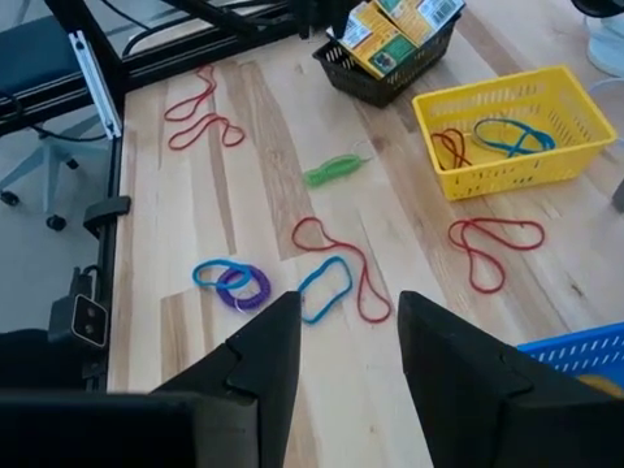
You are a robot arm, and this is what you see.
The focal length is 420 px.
With sorted(objs, key=lambda o: o.x), would the small yellow plastic bin at (538,98) appear before or after a detection at the image's centre column?
A: after
B: before
A
If the image were mistakenly rotated 180 degrees, which side of centre would the small yellow plastic bin at (538,98) land on, left or right?
A: left
B: right
A
